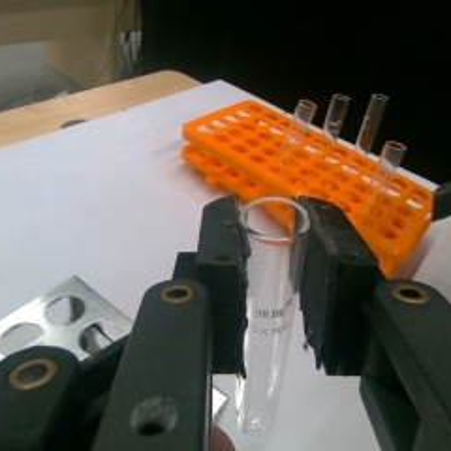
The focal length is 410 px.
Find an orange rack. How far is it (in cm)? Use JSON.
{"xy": [233, 136], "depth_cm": 41.3}
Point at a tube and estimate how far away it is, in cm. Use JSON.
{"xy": [275, 258], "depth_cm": 8.9}
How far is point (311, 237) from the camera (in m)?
0.090
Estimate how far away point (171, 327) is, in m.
0.065
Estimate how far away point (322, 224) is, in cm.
9.1
